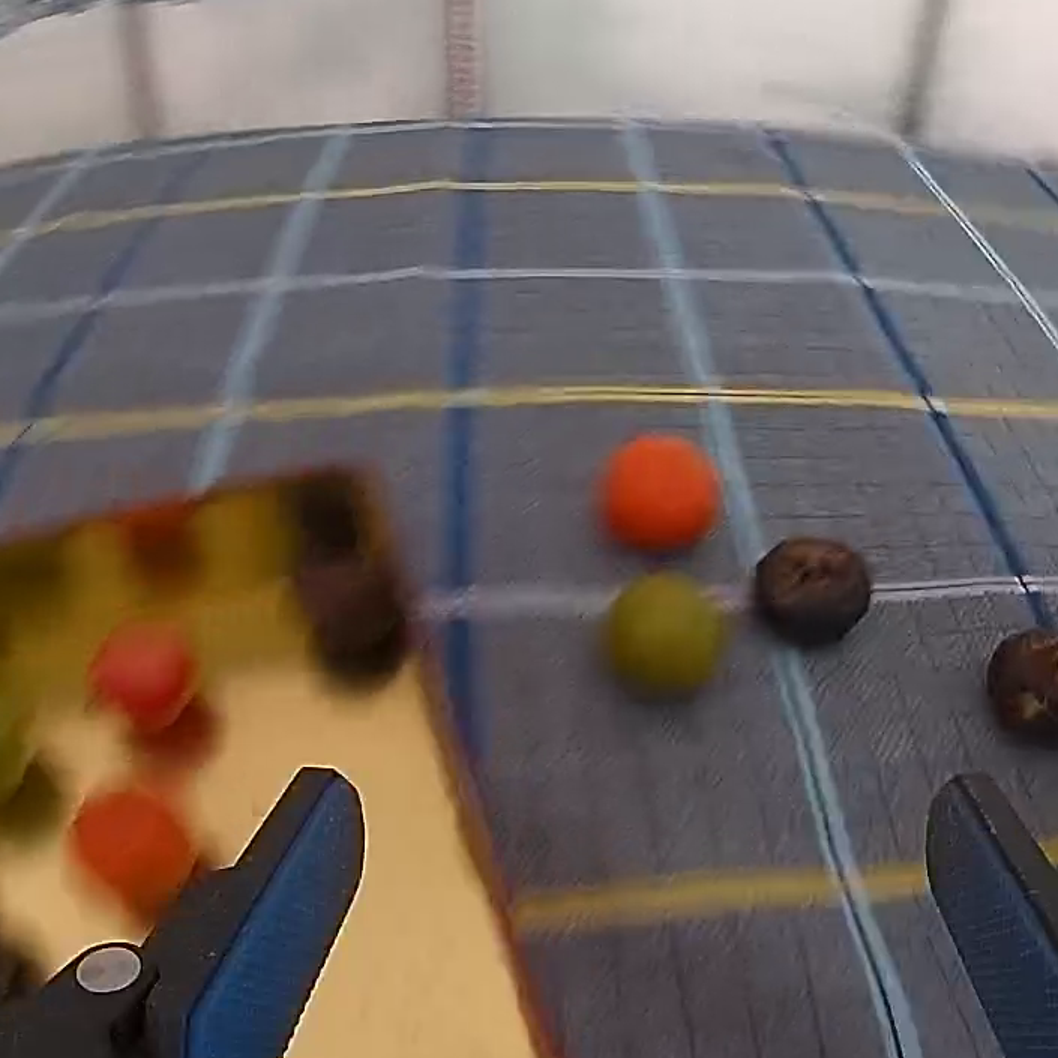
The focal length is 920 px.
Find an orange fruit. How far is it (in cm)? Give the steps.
Pixel: (661, 492)
Edges: (596, 495), (721, 495)
Apparent size = 721 − 596 = 125 px
Physical size ≈ 4.3 cm
Depth = focal length × physical size / apparent size = 920 × 4.3 / 125 = 31.6 cm
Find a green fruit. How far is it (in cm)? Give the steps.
Pixel: (664, 632)
Edges: (619, 683), (710, 592)
Apparent size = √((710 − 619)² + (683 − 592)²) = 129 px
Physical size ≈ 3.9 cm
Depth = focal length × physical size / apparent size = 920 × 3.9 / 129 = 27.8 cm
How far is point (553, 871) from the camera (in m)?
0.241
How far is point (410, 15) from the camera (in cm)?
84.3
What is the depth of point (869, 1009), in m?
0.215
